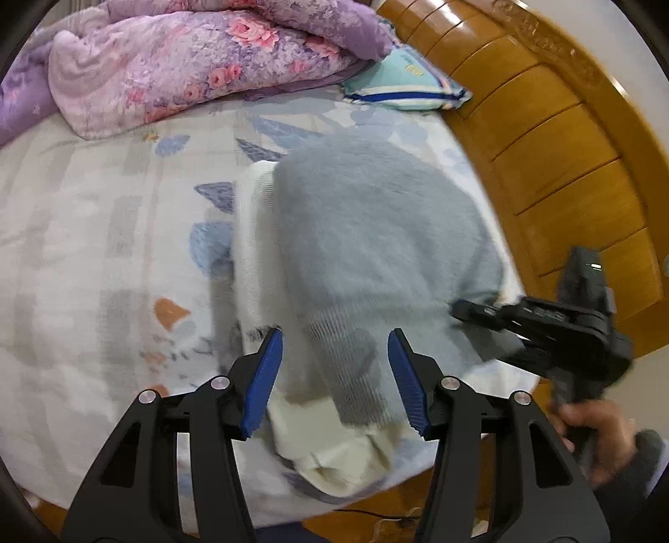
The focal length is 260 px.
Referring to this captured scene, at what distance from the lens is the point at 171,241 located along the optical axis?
0.990 ft

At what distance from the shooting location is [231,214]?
0.347 metres

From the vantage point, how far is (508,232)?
21.50 inches

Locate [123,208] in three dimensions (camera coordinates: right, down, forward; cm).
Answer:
(-32.5, -9.2, 28.5)

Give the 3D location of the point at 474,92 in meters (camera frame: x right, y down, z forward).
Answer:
(0.416, -0.524, 0.536)

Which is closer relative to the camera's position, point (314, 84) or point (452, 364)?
point (452, 364)

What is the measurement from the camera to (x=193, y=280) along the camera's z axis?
29.9 cm

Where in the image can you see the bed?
(105, 234)

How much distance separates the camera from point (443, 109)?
65.1cm

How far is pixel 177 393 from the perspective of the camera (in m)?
0.246

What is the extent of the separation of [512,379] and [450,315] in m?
0.439

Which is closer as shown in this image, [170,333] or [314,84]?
[170,333]

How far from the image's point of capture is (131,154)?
1.017ft

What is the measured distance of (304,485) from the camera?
254 millimetres

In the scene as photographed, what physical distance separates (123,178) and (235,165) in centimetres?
20.5

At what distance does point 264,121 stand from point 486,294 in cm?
47.5

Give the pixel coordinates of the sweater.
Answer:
[376,234]

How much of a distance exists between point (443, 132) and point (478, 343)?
67.5 centimetres

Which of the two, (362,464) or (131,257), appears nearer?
(362,464)
